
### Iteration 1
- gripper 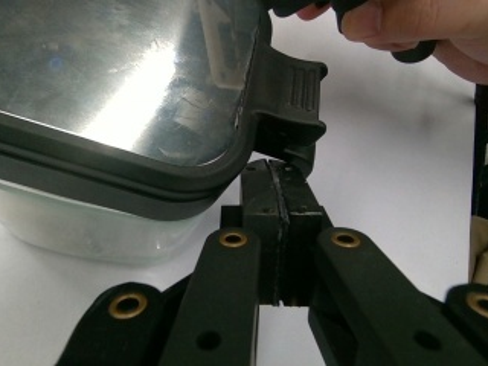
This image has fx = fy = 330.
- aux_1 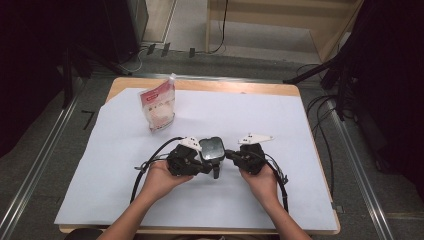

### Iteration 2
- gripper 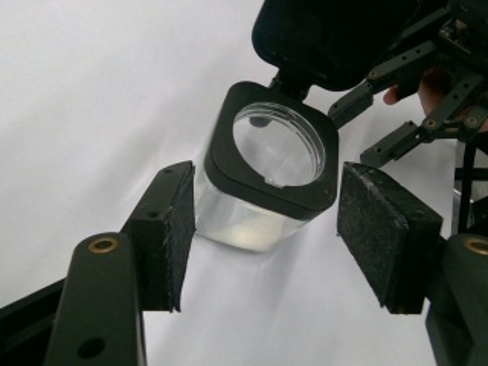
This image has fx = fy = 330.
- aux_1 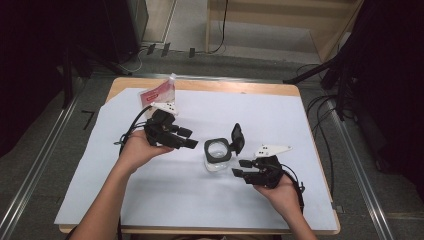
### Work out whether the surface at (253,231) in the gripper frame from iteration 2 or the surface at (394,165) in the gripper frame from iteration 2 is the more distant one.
surface at (394,165) in the gripper frame from iteration 2

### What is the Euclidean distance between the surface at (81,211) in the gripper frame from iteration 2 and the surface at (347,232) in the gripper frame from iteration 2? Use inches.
6.7

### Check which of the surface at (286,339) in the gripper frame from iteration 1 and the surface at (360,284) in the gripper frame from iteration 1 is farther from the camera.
surface at (286,339) in the gripper frame from iteration 1

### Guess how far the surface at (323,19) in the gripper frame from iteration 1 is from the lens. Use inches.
10.0

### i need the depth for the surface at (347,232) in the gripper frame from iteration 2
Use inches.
4.1

